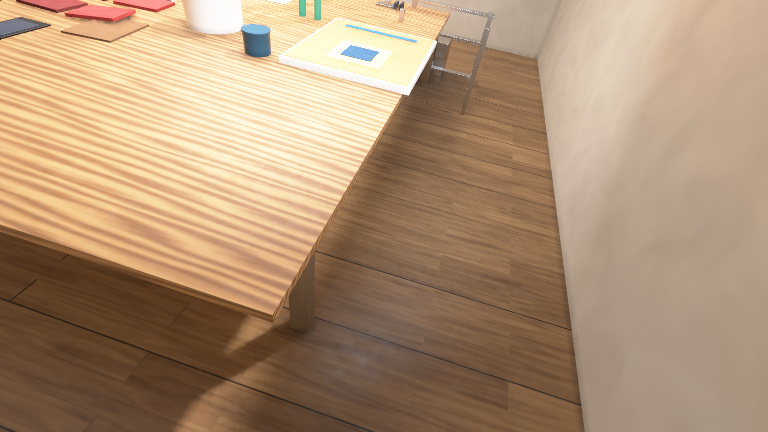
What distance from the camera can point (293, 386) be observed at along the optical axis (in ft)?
5.39

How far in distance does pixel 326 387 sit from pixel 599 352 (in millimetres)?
1295

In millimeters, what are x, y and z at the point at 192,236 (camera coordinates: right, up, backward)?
(-652, -70, -1245)

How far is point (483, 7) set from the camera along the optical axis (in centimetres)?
534.9

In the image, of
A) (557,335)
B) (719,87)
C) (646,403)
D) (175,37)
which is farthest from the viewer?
(175,37)

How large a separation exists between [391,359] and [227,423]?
75.6cm

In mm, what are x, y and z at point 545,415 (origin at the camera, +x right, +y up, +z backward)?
(752, -929, -1702)

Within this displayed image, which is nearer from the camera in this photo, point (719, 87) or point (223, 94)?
point (719, 87)

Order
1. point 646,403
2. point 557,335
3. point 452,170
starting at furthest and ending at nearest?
point 452,170 → point 557,335 → point 646,403

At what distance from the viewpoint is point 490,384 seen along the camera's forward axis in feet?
5.82

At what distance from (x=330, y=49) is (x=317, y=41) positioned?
161 mm

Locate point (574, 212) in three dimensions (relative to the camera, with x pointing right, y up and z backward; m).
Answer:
(1.307, 0.024, -2.508)

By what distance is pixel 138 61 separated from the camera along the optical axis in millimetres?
2128

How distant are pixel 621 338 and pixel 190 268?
175.3 cm

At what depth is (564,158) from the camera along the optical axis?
3034 mm

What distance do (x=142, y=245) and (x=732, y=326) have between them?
1.85 m

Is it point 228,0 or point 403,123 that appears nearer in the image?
point 228,0

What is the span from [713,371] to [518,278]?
3.915 ft

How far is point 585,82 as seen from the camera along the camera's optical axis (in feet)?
10.05

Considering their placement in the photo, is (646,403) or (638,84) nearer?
(646,403)

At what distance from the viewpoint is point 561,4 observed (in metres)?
4.97

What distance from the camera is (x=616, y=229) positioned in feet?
6.25

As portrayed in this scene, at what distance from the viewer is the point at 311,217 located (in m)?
1.39
